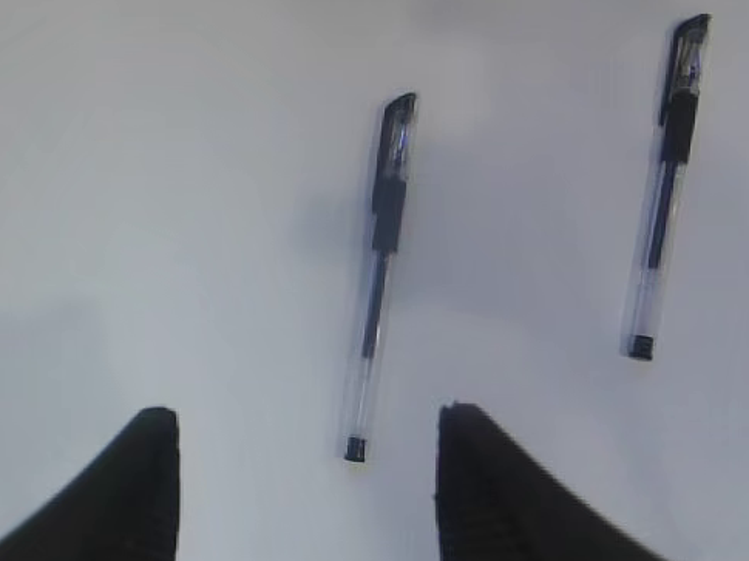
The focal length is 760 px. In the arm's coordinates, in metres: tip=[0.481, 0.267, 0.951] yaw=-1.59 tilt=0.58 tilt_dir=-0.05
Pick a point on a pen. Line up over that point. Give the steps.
Pen: at (683, 84)
Where the gripper would land: (293, 436)
Gap right in the image ≈ 0.162 m
Gap up in the image ≈ 0.145 m
Image right, in the arm's axes = (cos(yaw), sin(yaw)) = (cos(-1.59), sin(-1.59)) = (-0.019, -1.000)
Image up, in the arm's axes = (-sin(yaw), cos(yaw)) = (1.000, -0.019)
Move = gap right * image right + gap up * image up = 0.162 * (-0.019, -1.000) + 0.145 * (1.000, -0.019) = (0.142, -0.165) m
Goal = tip + move = (0.481, 0.267) + (0.142, -0.165) = (0.623, 0.102) m
Length of the move = sqrt(0.142^2 + (-0.165)^2) = 0.218 m
Already lined up (within 0.02 m)? 0.218 >= 0.02, so no
